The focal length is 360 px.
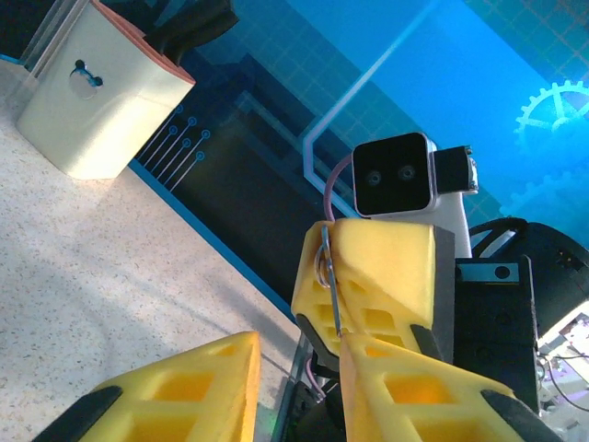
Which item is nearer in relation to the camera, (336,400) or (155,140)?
(336,400)

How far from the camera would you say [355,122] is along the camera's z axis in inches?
25.56

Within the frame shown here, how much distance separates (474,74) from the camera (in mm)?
608

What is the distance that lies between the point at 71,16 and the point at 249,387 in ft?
2.734

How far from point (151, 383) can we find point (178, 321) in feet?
1.271

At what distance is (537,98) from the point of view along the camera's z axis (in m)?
0.600

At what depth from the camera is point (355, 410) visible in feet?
0.241

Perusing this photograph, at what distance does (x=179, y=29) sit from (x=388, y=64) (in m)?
0.352

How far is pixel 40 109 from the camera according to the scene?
0.472 m

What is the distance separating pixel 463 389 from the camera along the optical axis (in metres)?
0.063

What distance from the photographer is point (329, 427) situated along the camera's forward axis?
0.367m

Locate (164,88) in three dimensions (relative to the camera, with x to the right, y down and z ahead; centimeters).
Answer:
(-17.7, -17.9, 48.6)

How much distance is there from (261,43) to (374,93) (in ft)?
0.735

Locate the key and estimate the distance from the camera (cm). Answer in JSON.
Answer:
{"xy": [329, 276], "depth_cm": 10.6}

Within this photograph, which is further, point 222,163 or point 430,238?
point 222,163

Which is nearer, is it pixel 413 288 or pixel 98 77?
pixel 413 288

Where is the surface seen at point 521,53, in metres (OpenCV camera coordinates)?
(0.380, -0.279, 0.593)

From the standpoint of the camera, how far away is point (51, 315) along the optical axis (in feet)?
1.016
